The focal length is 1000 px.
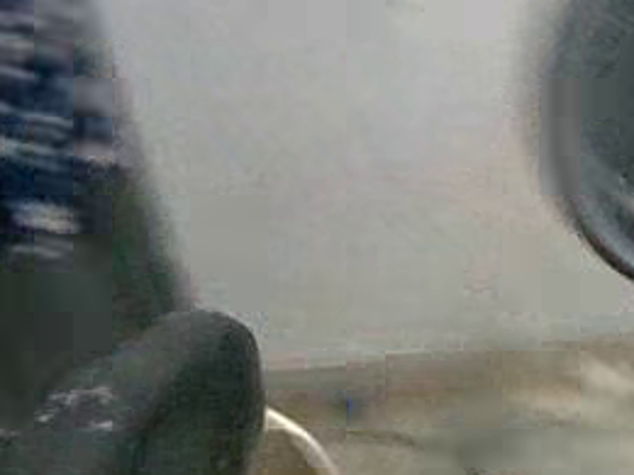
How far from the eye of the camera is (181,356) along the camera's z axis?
0.280 feet

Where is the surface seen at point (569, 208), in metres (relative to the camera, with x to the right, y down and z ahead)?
(0.149, -0.017, 0.581)

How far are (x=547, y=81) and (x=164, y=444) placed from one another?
51.6cm

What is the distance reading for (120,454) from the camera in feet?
0.23

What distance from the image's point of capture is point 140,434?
0.241ft

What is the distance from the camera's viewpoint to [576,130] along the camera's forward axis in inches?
22.33

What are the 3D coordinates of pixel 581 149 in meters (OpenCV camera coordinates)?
(0.153, -0.051, 0.570)

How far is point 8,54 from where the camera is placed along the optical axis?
3.335ft

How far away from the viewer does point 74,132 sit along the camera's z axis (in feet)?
3.59

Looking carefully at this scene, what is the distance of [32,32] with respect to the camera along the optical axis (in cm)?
105.8

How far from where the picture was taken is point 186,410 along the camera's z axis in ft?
0.27

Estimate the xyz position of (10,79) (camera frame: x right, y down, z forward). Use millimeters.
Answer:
(-271, -141, 982)

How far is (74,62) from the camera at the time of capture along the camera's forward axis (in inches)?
43.95
